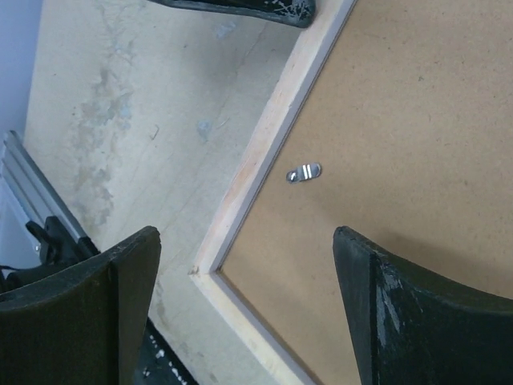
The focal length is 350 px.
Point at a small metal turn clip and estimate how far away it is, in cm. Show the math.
Location: (306, 172)
Opposite edges: (286, 177), (321, 168)
Span in the image = sqrt((321 - 286)^2 + (177 - 168)^2) = 36 px
Real span ≈ 2.0 cm
Distance = focal length * real span / span in the image = 350 * 2.0 / 36 = 19.4 cm
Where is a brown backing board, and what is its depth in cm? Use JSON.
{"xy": [438, 126], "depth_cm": 14.7}
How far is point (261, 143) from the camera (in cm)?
19.6
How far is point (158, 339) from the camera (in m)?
0.308
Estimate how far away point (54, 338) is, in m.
0.070
